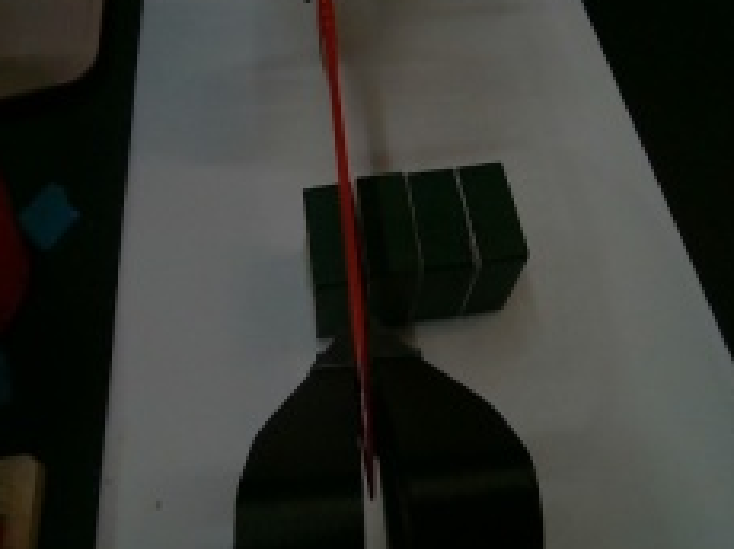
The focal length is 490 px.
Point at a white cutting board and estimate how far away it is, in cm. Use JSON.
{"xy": [607, 355], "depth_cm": 21.5}
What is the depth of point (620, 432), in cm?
20.2
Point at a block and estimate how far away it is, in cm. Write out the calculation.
Pixel: (448, 260)
Edge pixels: (419, 245), (470, 242)
Apparent span = sqrt((470 - 419)^2 + (245 - 242)^2) = 51 px
Physical span: about 2.0 cm
Depth = focal length * physical span / apparent span = 490 * 2.0 / 51 = 19.2 cm
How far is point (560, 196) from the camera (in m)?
0.250
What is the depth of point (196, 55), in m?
0.290
